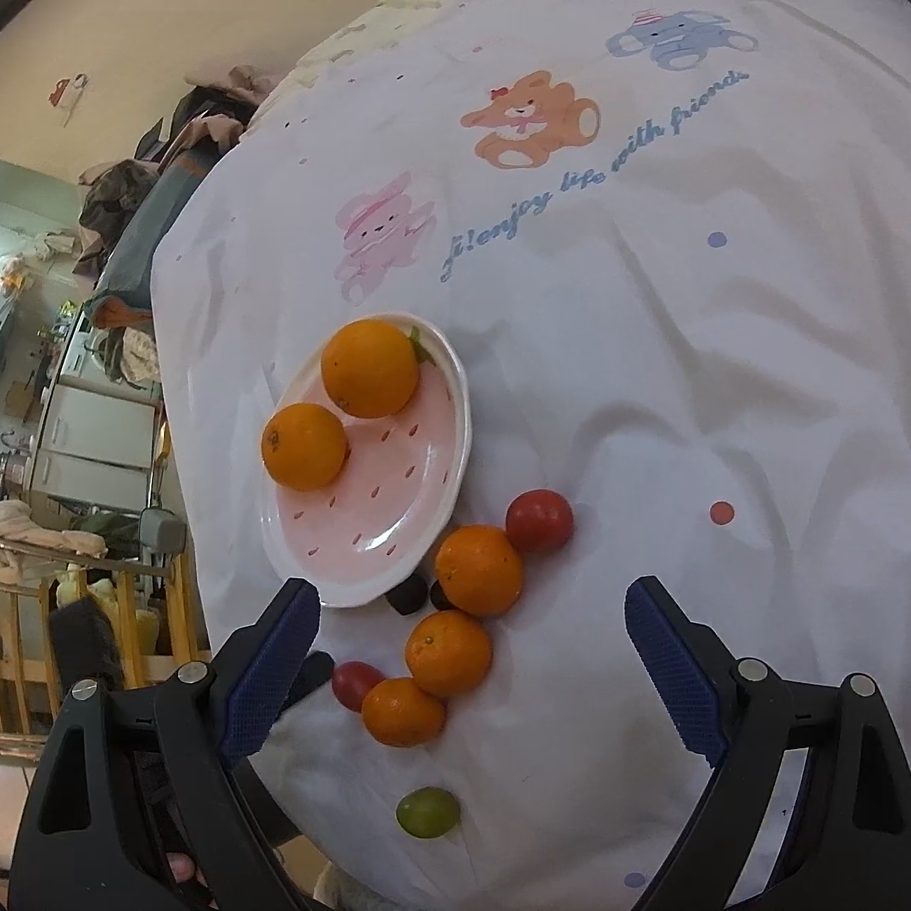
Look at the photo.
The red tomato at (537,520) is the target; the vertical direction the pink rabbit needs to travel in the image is down.
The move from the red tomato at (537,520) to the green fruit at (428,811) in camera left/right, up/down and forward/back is 2 inches left, 6 inches down and 1 inch back.
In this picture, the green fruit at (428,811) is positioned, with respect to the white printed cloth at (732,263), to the left.
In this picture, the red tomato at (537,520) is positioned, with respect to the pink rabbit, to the right.
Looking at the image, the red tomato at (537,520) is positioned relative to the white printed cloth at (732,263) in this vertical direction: down.
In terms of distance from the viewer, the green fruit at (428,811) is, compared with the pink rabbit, closer.
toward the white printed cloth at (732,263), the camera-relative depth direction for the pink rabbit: closer
